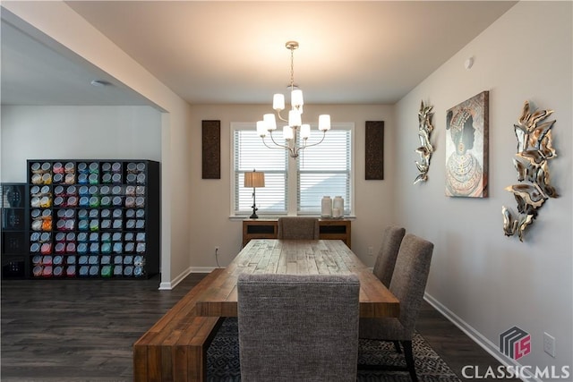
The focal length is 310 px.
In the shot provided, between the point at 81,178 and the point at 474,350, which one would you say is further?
the point at 81,178

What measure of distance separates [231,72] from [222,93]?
2.68 feet

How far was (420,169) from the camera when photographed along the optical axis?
3.71 meters

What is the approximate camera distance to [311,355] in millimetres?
1390

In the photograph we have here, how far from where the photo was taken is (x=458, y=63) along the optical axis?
9.62 ft

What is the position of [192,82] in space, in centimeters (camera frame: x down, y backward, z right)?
(-132, -380, -114)

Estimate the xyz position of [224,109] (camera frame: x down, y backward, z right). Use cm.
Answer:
(-127, -485, -97)

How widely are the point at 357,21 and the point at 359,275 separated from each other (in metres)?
1.89

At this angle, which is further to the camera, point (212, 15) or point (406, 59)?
point (406, 59)

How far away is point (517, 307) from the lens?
216 centimetres

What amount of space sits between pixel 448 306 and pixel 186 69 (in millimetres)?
3697

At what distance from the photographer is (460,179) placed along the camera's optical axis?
9.23 ft

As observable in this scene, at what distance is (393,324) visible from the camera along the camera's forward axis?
1901mm

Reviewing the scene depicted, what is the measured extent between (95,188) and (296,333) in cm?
433

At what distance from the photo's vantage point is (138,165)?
180 inches

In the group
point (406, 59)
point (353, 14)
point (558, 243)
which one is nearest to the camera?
point (558, 243)

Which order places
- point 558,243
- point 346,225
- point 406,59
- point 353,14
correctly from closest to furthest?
1. point 558,243
2. point 353,14
3. point 406,59
4. point 346,225

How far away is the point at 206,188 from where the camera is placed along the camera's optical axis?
4852 mm

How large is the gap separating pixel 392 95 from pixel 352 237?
85.1 inches

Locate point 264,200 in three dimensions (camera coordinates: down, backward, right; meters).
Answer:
(0.15, -4.90, -0.35)

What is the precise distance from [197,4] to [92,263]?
13.0 feet

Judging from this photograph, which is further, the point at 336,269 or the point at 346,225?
the point at 346,225

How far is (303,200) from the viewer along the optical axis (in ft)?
16.1
